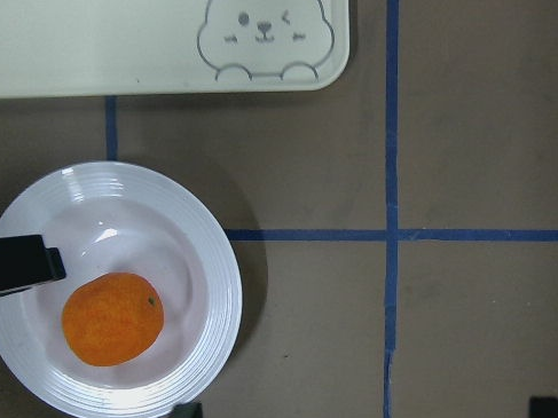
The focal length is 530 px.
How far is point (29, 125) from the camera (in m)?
0.471
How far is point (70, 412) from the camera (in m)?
0.463
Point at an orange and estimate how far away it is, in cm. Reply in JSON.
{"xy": [112, 314], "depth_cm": 41.5}
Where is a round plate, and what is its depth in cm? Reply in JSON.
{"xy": [112, 217], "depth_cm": 45.9}
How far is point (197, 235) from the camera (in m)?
0.445
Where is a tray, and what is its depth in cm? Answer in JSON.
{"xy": [57, 20], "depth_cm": 45.8}
